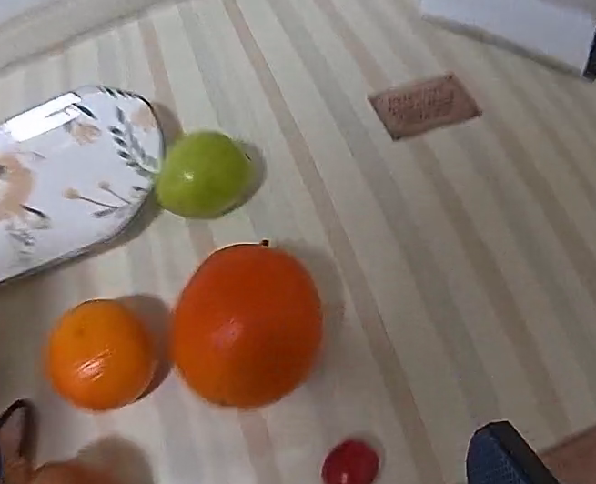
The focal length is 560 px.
### depth from camera for point <221, 473>
Roughly is fine. Use a full sentence.
Point <221, 473> sits 12 inches from the camera.

### camera to point <576, 33> distance pls
Roughly is fine. Use a full sentence.
The camera sees point <576, 33> at a depth of 17 inches.

### Distance from point <384, 468> to point <314, 253>? Roughly is fine. Use a full sentence.
The 3D distance between point <314, 253> and point <384, 468> comes to 6 inches.

### Let me know the depth of point <534, 270>. Roughly is fine. Use a full sentence.
The z-distance from the camera to point <534, 270> is 13 inches.

### depth from camera for point <314, 253>
Roughly is fine. Use a full sentence.
Point <314, 253> appears at a camera distance of 14 inches.

### What's the range from the camera to point <378, 156>? Roughly is fine. Use a full sentence.
The image puts point <378, 156> at a depth of 15 inches.

### Depth to point <384, 468>, please. Roughly is fine. Use a full sentence.
The depth at point <384, 468> is 11 inches.

### Next, the distance between point <534, 270> and point <221, 473>. Roughly is fine. Use a full sentence.
Point <534, 270> and point <221, 473> are 9 inches apart.

